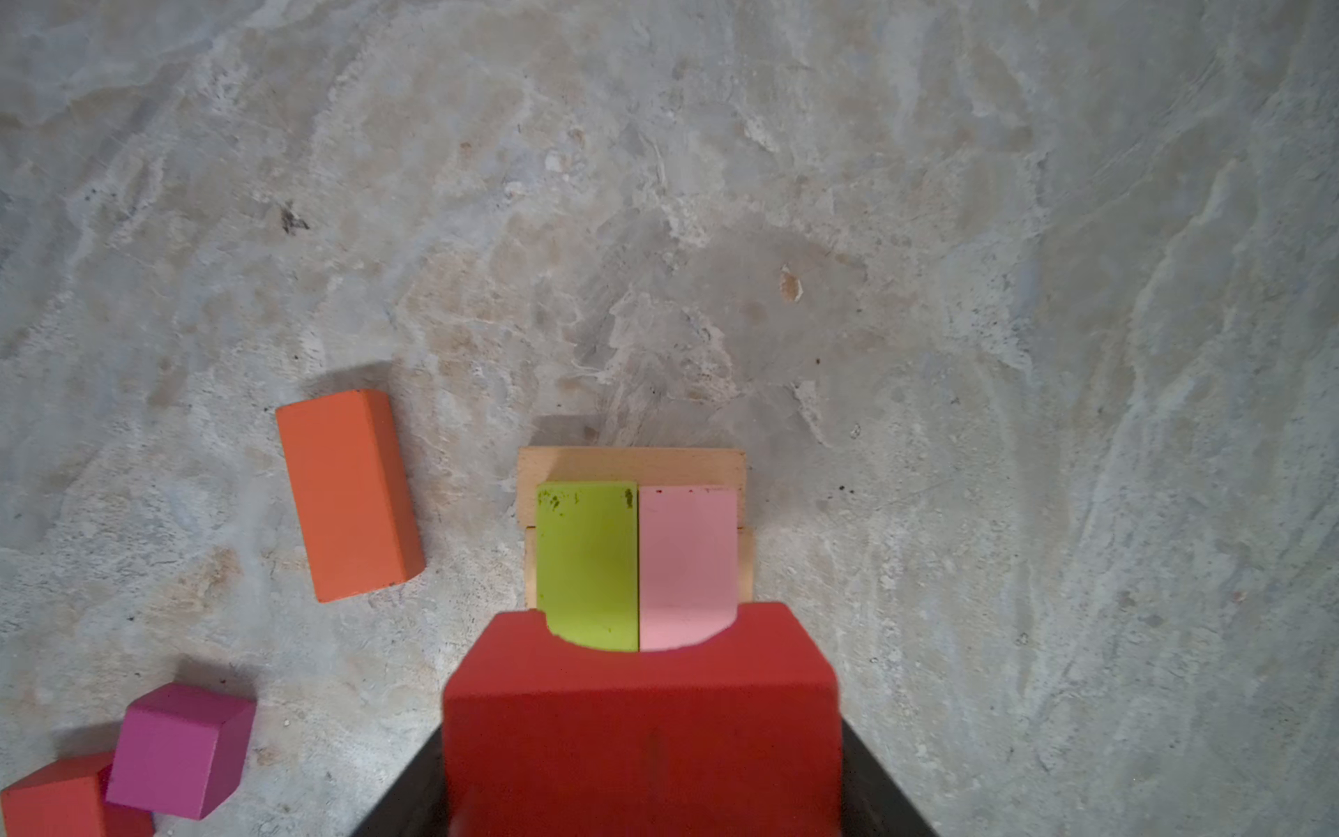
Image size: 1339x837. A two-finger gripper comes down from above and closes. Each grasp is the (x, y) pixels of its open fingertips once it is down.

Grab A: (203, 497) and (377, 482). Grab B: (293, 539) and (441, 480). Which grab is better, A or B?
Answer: B

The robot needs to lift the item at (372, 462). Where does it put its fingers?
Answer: [[285, 511], [439, 474]]

